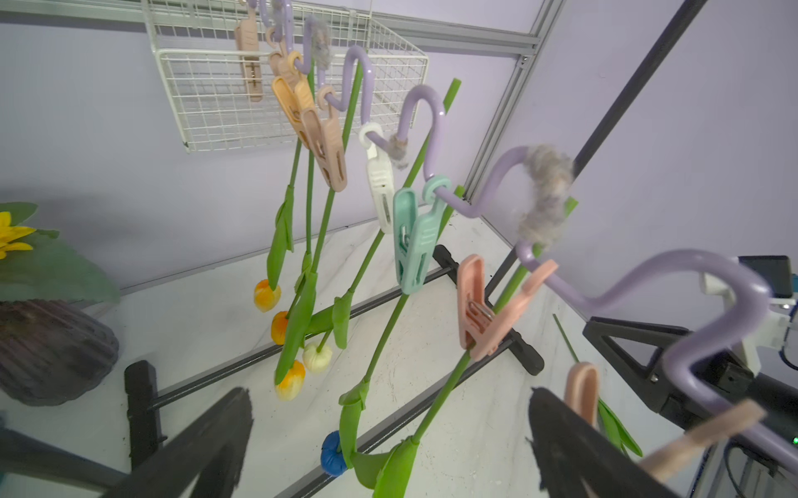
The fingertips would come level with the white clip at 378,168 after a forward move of 0.103 meters.
